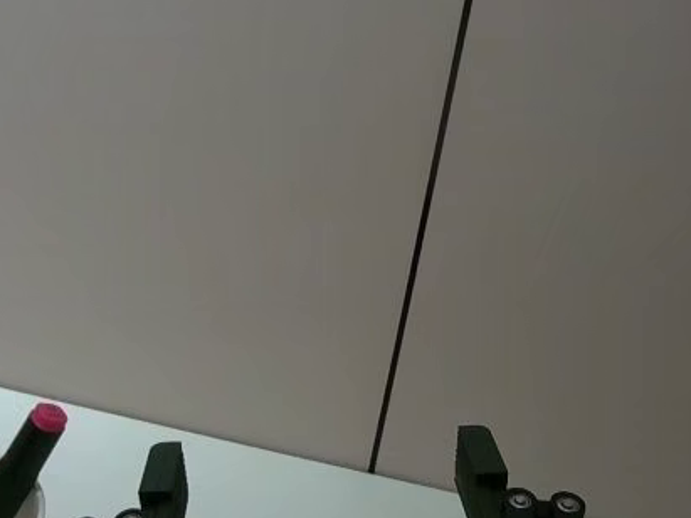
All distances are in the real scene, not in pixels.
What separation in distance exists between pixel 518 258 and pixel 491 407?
0.103 meters

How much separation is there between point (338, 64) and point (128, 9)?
122 mm

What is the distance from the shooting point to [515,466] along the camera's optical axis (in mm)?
439

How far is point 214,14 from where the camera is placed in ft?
1.166

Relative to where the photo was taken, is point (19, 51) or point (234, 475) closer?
point (19, 51)

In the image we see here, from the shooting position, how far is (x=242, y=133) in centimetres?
37.8

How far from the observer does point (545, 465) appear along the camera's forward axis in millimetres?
434

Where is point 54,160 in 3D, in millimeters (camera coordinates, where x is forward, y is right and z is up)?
(400, -180, 61)

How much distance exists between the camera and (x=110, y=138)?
39.0 cm

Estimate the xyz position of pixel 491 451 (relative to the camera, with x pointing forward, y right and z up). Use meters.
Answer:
(0.155, 0.034, -0.044)

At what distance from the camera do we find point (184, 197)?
1.306 feet

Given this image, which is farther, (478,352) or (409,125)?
(478,352)

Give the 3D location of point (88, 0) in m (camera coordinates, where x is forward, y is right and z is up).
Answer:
(0.361, -0.144, 0.145)

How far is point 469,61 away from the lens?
1.145 ft

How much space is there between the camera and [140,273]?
0.422 meters

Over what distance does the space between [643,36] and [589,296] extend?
0.142m

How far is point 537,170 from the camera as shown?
0.365 m

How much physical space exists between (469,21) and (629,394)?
23.8 cm

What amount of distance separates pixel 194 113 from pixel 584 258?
236 mm

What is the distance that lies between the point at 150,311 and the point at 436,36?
247 mm

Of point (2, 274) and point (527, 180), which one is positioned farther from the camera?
point (2, 274)
